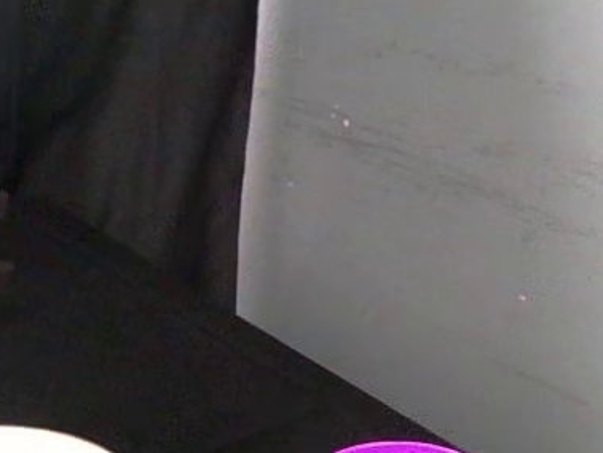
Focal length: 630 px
Query: How far apart, point to point, are the spot at pixel [273, 410] and the dark curtain near [37, 69]? Answer in centimeters. Use a full sentence.
Result: Taking depth into account, the spot at pixel [273, 410] and the dark curtain near [37, 69] are 61.6 cm apart.
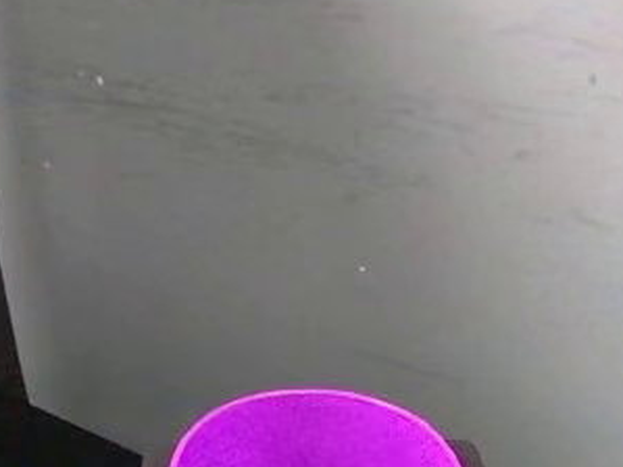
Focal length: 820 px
Query: How far apart, point to point, are the spot at pixel [40, 324] and the spot at pixel [55, 405]? Answer in centimeters. Use a full sentence.
Result: Taking depth into account, the spot at pixel [40, 324] and the spot at pixel [55, 405] are 11.9 cm apart.
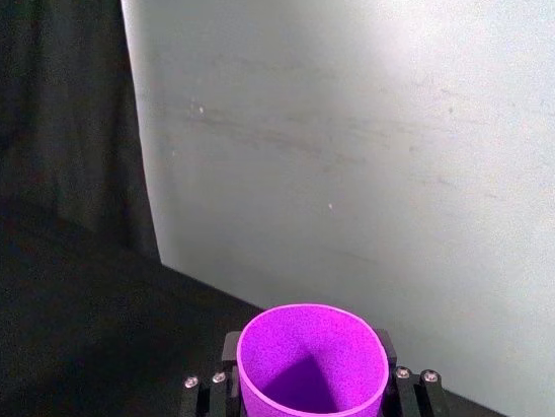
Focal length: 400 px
Query: How far apart, point to point, are the spot at pixel [310, 260] and the cup near [310, 367]? Answer in centimeters. Use a full sentence.
Result: Taking depth into account, the spot at pixel [310, 260] and the cup near [310, 367] are 67.4 cm apart.
